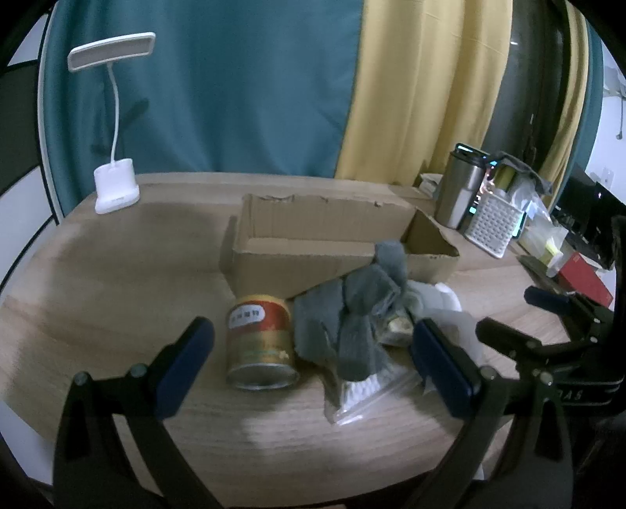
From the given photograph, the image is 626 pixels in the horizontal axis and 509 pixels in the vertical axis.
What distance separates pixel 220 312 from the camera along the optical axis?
226 mm

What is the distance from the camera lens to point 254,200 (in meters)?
0.294

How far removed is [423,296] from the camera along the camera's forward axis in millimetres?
226

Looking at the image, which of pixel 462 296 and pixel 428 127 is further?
pixel 428 127

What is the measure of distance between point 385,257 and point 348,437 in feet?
0.537

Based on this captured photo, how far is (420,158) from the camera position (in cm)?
59.7

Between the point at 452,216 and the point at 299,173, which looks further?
the point at 299,173

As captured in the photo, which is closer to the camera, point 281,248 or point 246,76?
point 281,248

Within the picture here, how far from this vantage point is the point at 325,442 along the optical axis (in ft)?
0.474

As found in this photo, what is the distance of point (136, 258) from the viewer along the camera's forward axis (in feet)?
0.856

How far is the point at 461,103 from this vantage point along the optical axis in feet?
1.504

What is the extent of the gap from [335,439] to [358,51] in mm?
616

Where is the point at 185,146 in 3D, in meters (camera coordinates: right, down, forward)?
(-0.285, -0.247, 0.451)

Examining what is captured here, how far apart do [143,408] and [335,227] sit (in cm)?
31.5

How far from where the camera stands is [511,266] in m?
0.373

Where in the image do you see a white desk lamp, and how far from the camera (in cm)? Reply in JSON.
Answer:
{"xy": [116, 188], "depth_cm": 33.2}

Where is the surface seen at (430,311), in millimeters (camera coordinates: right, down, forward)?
(118, 55, 213)

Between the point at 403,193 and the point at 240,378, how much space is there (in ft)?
1.871
